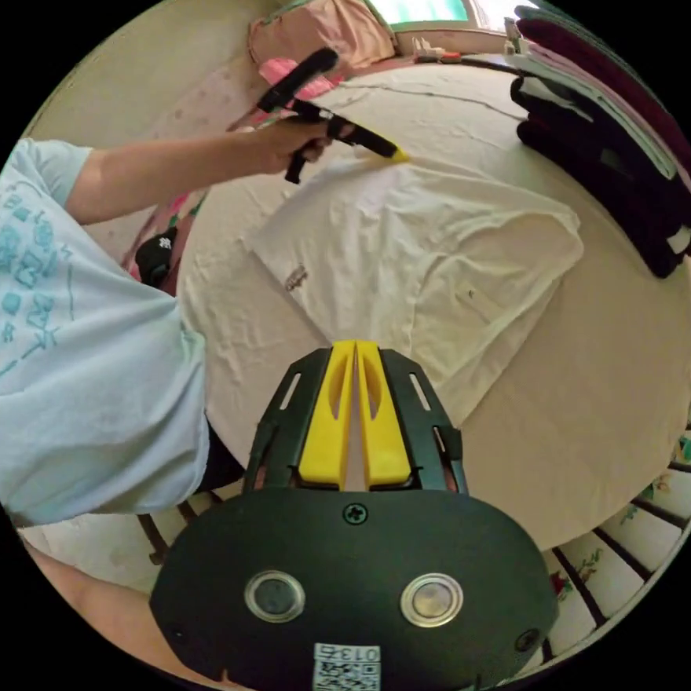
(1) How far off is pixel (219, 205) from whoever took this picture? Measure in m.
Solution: 0.418 metres
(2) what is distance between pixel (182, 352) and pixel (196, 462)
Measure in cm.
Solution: 16.4 centimetres
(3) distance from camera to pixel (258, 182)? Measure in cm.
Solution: 37.0 centimetres
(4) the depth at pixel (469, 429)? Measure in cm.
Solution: 15.8 centimetres
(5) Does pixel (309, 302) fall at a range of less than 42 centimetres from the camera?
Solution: Yes
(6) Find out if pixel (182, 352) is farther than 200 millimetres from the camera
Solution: Yes
